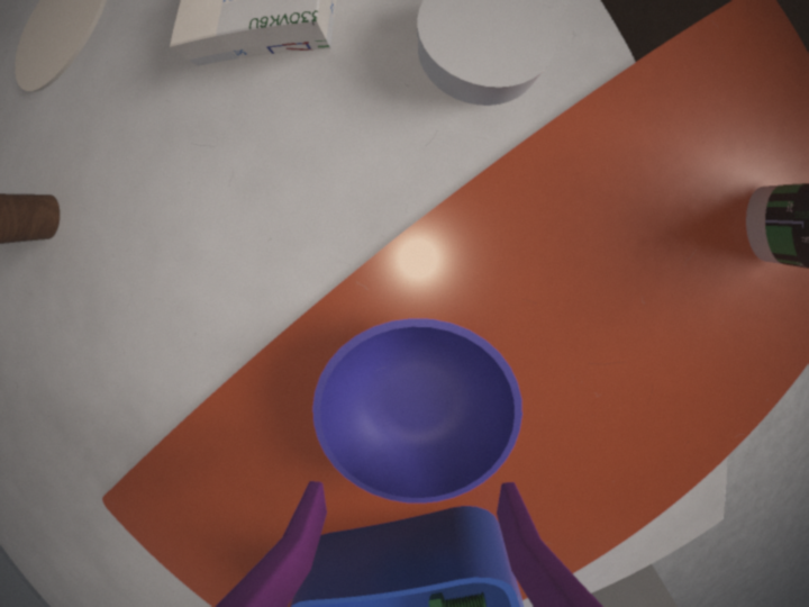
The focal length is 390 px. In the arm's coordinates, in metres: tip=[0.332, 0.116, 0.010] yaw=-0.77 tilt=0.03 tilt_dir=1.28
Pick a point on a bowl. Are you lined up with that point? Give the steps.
Bowl: pixel (417, 410)
Spot straight below the gripper: (413, 435)
Error right in the image ≈ 0.002 m
Error up in the image ≈ 0.013 m
Image right, in the arm's axes = (cos(yaw), sin(yaw)) = (cos(-0.77), sin(-0.77)) = (0.718, -0.696)
Image up, in the arm's axes = (-sin(yaw), cos(yaw)) = (0.696, 0.718)
Move = error right × image right + error up × image up = 0.002 × (0.718, -0.696) + 0.013 × (0.696, 0.718) = (0.010, 0.008) m
New position = tip + move = (0.332, 0.116) + (0.010, 0.008) = (0.342, 0.124) m
Length of the move = √(0.010² + 0.008²) = 0.013 m
Lined up (within 0.02 m)? 0.013 < 0.02, so yes
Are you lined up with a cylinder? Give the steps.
Cylinder: pixel (28, 217)
Spot straight below the gripper: (413, 435)
Error right in the image ≈ -0.211 m
Error up in the image ≈ 0.111 m
Image right, in the arm's axes = (cos(yaw), sin(yaw)) = (cos(-0.77), sin(-0.77)) = (0.718, -0.696)
Image up, in the arm's axes = (-sin(yaw), cos(yaw)) = (0.696, 0.718)
Move = error right × image right + error up × image up = -0.211 × (0.718, -0.696) + 0.111 × (0.696, 0.718) = (-0.074, 0.227) m
New position = tip + move = (0.332, 0.116) + (-0.074, 0.227) = (0.258, 0.343) m
Length of the move = √((-0.074)² + 0.227²) = 0.239 m
Lined up (within 0.02 m)? 0.239 ≥ 0.02, so no
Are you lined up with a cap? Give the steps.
Cap: pixel (484, 47)
Spot straight below the gripper: (413, 435)
Error right in the image ≈ 0.026 m
Error up in the image ≈ 0.163 m
Image right, in the arm's axes = (cos(yaw), sin(yaw)) = (cos(-0.77), sin(-0.77)) = (0.718, -0.696)
Image up, in the arm's axes = (-sin(yaw), cos(yaw)) = (0.696, 0.718)
Move = error right × image right + error up × image up = 0.026 × (0.718, -0.696) + 0.163 × (0.696, 0.718) = (0.132, 0.099) m
New position = tip + move = (0.332, 0.116) + (0.132, 0.099) = (0.464, 0.215) m
Length of the move = √(0.132² + 0.099²) = 0.165 m
Lined up (within 0.02 m)? 0.165 ≥ 0.02, so no
